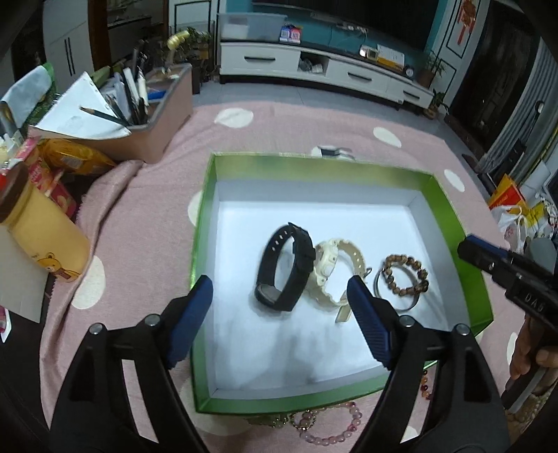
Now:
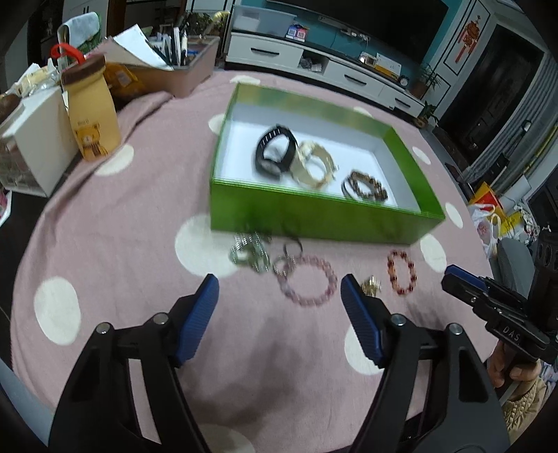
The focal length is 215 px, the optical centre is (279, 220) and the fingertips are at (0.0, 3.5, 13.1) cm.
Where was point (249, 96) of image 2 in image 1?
[233, 168]
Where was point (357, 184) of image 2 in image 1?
[393, 278]
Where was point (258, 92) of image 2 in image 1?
[246, 159]
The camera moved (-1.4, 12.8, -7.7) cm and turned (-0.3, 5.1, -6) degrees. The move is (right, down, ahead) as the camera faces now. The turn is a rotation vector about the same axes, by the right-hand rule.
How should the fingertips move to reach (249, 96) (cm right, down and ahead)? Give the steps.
Same point in image 1: (233, 168)
Lens distortion: too large to triangulate
Depth by eye ≈ 28.0 cm
Right of the camera ≈ -4.5 cm
Down from the camera ≈ -18.6 cm
Offset = (right, down, depth) - fingertips = (-4.5, -18.6, 28.0) - (0.0, 3.5, 13.1) = (-4.5, -22.1, 14.9) cm
Between the fingers? no
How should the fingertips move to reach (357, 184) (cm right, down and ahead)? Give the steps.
Same point in image 1: (393, 278)
Lens distortion: too large to triangulate
Depth by eye ≈ 29.7 cm
Right of the camera ≈ 11.6 cm
Down from the camera ≈ -5.3 cm
Offset = (right, down, depth) - fingertips = (11.6, -5.3, 29.7) - (0.0, 3.5, 13.1) = (11.6, -8.8, 16.6) cm
Between the fingers? no
